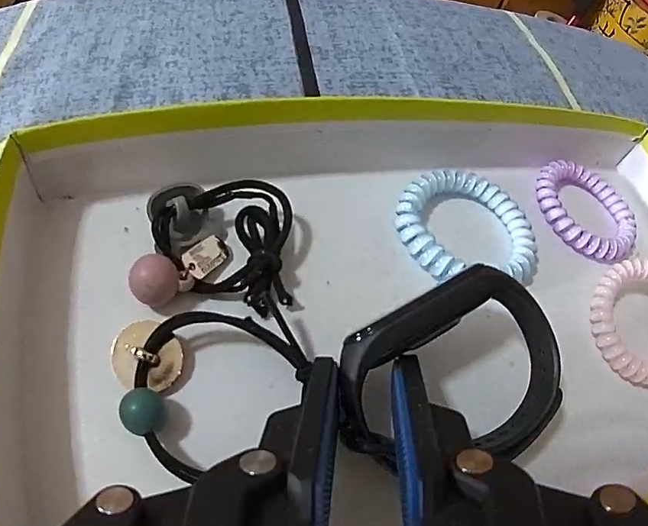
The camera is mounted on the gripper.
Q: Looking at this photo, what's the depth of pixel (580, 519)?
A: about 6.2 cm
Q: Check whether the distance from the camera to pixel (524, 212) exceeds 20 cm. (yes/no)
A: no
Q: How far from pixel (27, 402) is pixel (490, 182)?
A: about 17.8 cm
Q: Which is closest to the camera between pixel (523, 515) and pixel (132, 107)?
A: pixel (523, 515)
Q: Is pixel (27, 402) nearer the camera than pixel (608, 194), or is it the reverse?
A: pixel (27, 402)
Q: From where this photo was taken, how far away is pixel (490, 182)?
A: about 17.4 cm
